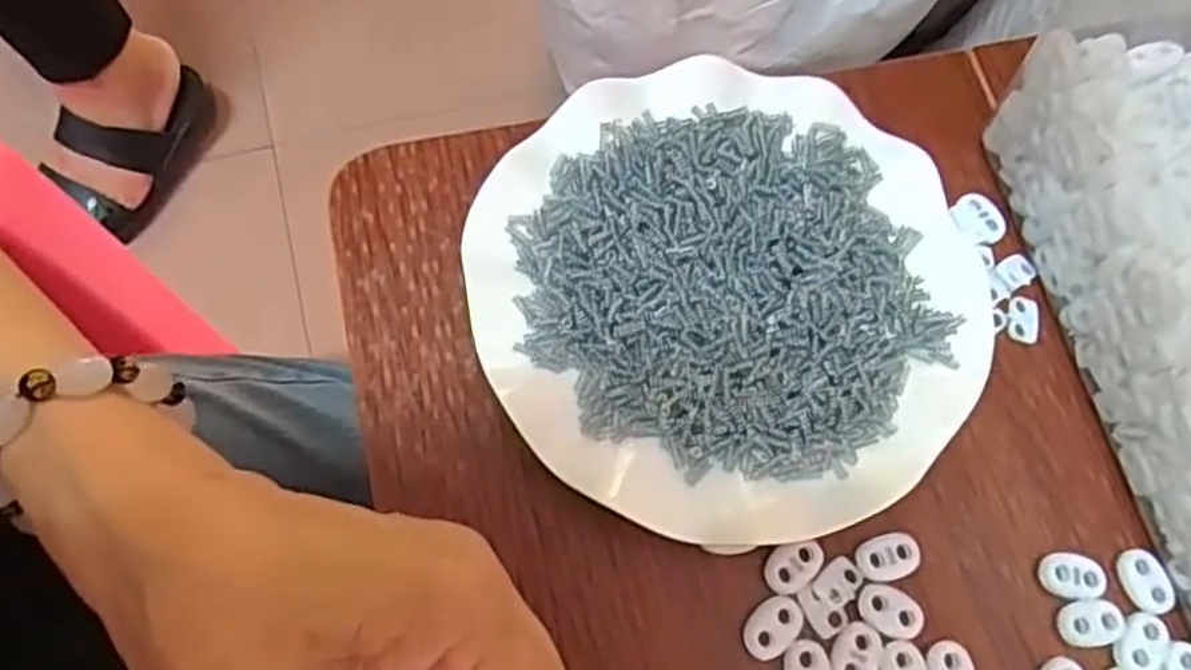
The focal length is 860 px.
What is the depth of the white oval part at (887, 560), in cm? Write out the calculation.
Edge pixels: (854, 557), (921, 557)
True size ≈ 2.3 cm
Size in pixels = 921 - 854 = 67 px
Distance = focal length * true size / size in pixels = 860 * 2.3 / 67 = 29.5 cm
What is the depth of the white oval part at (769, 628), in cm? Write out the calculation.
Edge pixels: (795, 601), (749, 653)
True size ≈ 2.4 cm
Size in pixels = sqrt((795 - 749)^2 + (653 - 601)^2) = 69 px
Distance = focal length * true size / size in pixels = 860 * 2.4 / 69 = 29.9 cm
